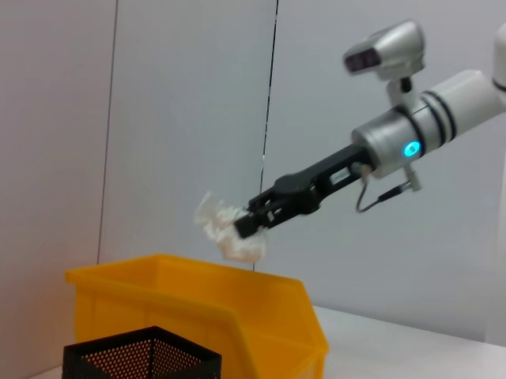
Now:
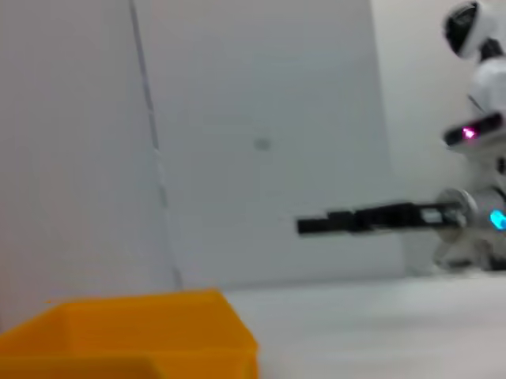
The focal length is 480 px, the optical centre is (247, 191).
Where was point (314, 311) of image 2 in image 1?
[371, 329]
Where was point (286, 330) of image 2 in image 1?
[340, 337]
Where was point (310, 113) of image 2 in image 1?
hidden
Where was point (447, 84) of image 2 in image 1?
out of view
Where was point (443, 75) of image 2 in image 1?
out of view
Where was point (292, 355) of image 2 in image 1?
[343, 361]
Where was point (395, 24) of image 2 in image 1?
out of view
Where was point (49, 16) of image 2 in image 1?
out of view
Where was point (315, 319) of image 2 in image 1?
[371, 336]
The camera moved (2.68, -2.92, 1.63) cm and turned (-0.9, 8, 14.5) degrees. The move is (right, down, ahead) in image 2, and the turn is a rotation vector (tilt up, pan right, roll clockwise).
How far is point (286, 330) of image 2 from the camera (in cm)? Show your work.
Match in image 1: (340, 337)
Lens distortion: small
Without the rotation = (340, 337) rotated by (0.9, -8, -14.5) degrees = (304, 307)
Shift in y = 307 - 330 = -23 px
Pixels from centre = 307 - 191 = 116 px
Depth = (focal length * move down - pixels from centre * move ahead) / shift = (480 * (-2.92) - 116 * 1.63) / (-23) = (-1401.6 - 189.08) / (-23) = -1590.68 / (-23) = 69.2 cm
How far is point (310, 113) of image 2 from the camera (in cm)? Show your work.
Match in image 1: hidden, so can't triangulate
Estimated depth ≈ 86.6 cm
